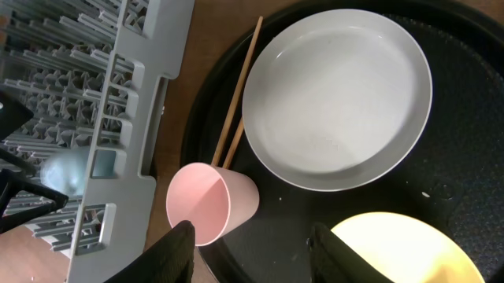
<question>In this image, is the black tray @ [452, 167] less than 34 cm from the tips of the fingers? True or false?</question>
<answer>True</answer>
<question>How far left or right should I steer the arm to line up with the pink cup?</question>
<answer>Left by 4.2 cm</answer>
<question>How far to the left or right of where the gripper is pointing is the yellow bowl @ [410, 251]?</question>
<answer>Right by 14.1 cm</answer>
<question>What is the depth gap between the gripper fingertips and the yellow bowl, along the approach direction only?</question>
<answer>Approx. 9.2 cm</answer>
<question>In the wrist camera's image, what's the vertical gap between the yellow bowl and the gripper's pointing direction?</question>
<answer>Down by 11.1 cm</answer>
